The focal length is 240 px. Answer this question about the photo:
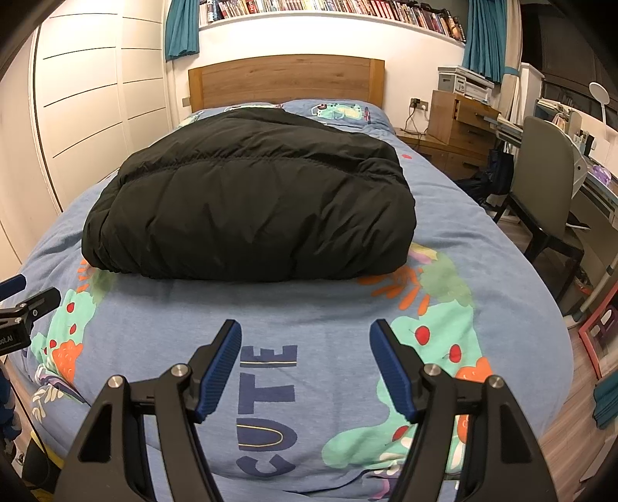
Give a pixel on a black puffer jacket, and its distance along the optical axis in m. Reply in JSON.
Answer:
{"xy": [251, 209], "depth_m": 0.239}

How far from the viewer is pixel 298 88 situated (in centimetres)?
148.4

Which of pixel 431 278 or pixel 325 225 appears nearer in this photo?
pixel 325 225

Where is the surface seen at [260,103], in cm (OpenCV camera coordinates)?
(-31.2, -107.9, 135.9)

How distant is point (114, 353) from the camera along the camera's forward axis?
8.40 inches

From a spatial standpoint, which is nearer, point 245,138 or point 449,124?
point 245,138

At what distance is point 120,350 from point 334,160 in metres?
0.359

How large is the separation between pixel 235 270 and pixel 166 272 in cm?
10.0

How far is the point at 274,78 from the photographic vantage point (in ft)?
4.693

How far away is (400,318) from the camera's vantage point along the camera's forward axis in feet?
0.836

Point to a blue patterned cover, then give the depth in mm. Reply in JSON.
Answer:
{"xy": [309, 309], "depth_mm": 271}

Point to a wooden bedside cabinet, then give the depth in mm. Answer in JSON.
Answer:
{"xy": [460, 124], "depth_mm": 1261}

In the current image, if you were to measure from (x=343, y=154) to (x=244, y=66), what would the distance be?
1.836 m

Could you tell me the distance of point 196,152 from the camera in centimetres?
26.2

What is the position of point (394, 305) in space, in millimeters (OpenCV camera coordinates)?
(107, 54, 269)

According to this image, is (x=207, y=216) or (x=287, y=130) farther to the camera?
(x=287, y=130)

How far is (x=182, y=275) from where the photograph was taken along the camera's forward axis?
11.25 inches

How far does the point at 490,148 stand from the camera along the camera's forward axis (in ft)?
4.317

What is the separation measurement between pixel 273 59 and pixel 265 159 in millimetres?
1784

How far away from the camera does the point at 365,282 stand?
0.966 ft

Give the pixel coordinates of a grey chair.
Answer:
[549,185]
